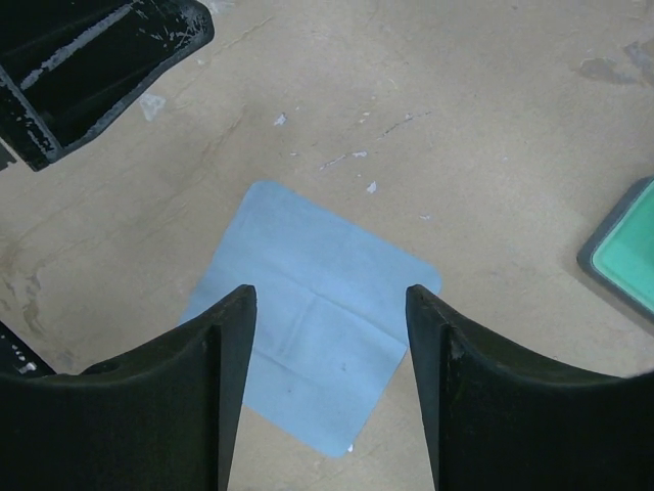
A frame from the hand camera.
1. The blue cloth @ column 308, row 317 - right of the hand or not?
no
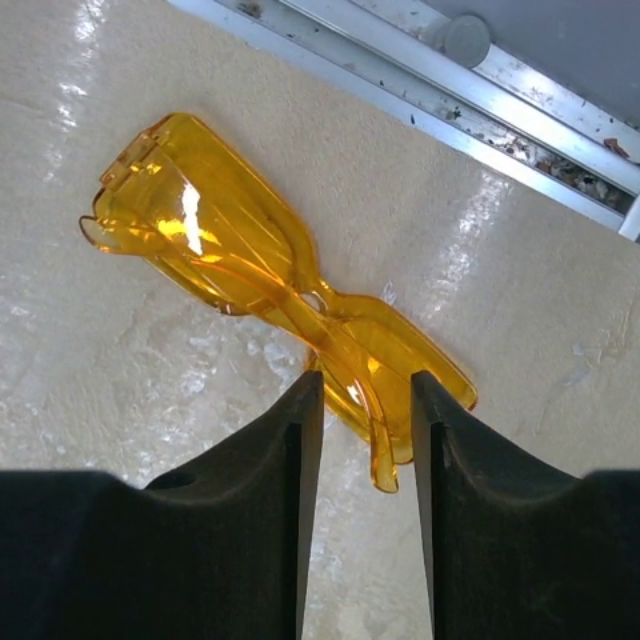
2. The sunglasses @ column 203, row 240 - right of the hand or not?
no
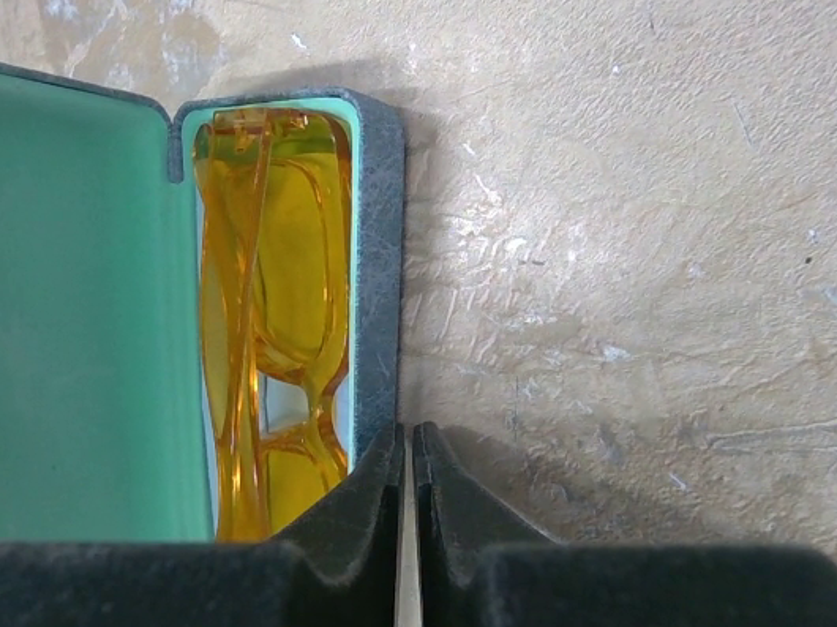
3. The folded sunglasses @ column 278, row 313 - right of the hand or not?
no
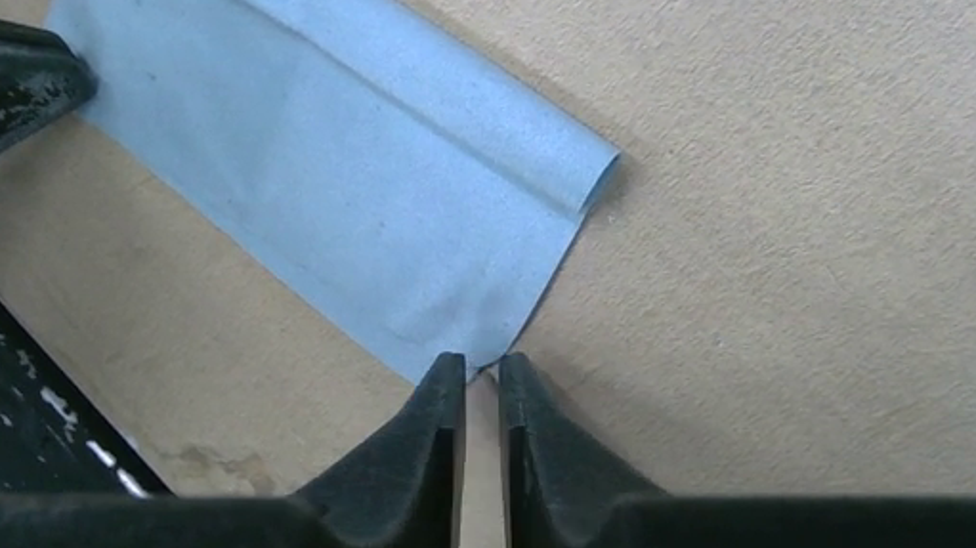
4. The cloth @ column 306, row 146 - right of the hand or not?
no
